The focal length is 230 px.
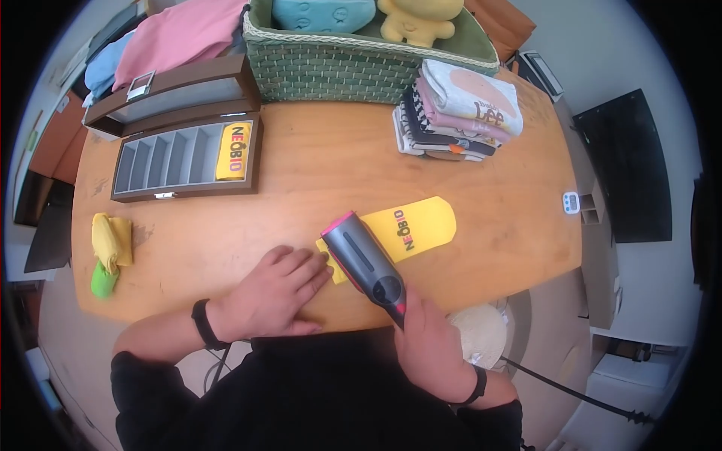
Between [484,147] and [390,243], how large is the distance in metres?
0.25

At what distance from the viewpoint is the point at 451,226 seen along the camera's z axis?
15.30 inches

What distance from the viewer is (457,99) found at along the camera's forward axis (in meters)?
0.23

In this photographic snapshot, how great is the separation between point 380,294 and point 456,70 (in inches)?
12.99

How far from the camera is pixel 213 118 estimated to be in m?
0.28

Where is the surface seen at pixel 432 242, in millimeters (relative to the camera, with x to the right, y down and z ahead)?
(126, 19, 378)

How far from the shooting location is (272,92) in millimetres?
313

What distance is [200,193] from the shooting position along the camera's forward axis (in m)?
0.29

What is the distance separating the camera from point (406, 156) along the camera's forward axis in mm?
385

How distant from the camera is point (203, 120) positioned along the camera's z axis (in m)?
0.27

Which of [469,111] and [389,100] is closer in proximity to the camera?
[469,111]

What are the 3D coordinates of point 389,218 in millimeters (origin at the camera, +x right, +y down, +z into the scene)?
(50, -21, 369)

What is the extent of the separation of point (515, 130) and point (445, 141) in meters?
0.13

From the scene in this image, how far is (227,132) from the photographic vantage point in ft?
0.94

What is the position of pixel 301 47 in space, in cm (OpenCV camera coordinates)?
(-7.3, -23.7, 22.1)

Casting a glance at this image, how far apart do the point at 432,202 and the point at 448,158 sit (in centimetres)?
9.9

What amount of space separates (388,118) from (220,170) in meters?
0.30

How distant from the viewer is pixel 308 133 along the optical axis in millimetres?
356

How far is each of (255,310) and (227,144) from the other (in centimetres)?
24.0
